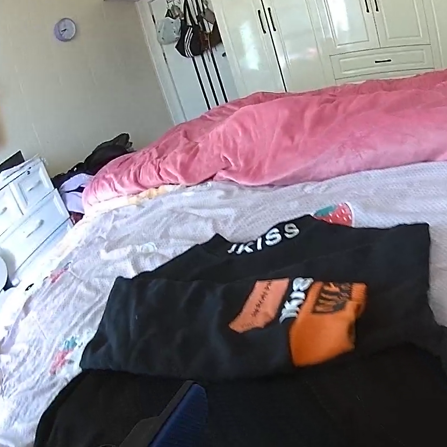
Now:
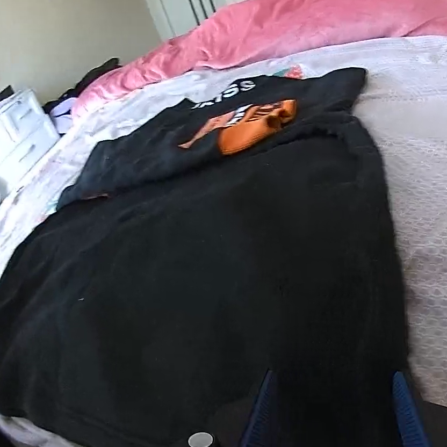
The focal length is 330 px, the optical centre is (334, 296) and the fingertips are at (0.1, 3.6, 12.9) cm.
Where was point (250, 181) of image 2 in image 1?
[343, 423]
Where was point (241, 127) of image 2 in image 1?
[311, 324]
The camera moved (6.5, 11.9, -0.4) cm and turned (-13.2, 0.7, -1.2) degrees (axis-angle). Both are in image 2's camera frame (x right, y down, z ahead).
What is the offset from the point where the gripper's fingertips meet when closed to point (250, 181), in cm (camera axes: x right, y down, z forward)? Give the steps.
Match in image 1: (343, 423)
Lens distortion: too large to triangulate
Depth by eye ~ 21.6 cm
Right of the camera ~ -5.9 cm
Down from the camera ~ -8.1 cm
From the fingertips = (right, down, depth) - fingertips = (-5.9, -8.1, 21.6) - (0.1, 3.6, 12.9) = (-6.0, -11.7, 8.7) cm
If I closed now, would that point be between the fingertips? no
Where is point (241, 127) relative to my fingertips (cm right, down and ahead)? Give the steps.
Match in image 1: (311, 324)
Lens distortion: too large to triangulate
Depth by eye ~ 26.0 cm
Right of the camera ~ -8.4 cm
Down from the camera ~ -15.2 cm
From the fingertips = (right, down, depth) - fingertips = (-8.4, -15.2, 26.0) - (0.1, 3.6, 12.9) = (-8.5, -18.8, 13.1) cm
If I closed now, would that point be between the fingertips? no
